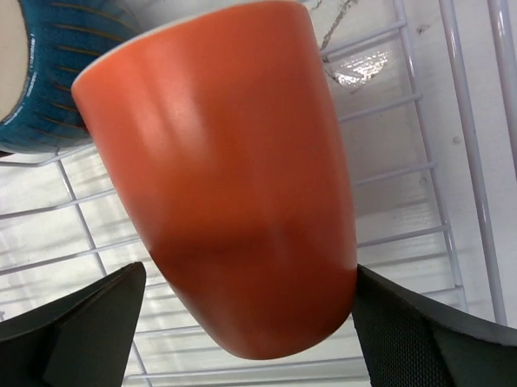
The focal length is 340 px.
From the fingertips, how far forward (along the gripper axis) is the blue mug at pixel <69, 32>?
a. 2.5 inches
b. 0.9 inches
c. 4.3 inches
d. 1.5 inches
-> d. 1.5 inches
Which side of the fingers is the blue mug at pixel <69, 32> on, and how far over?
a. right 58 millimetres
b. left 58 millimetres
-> b. left 58 millimetres
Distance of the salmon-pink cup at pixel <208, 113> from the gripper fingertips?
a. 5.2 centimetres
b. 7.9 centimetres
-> b. 7.9 centimetres
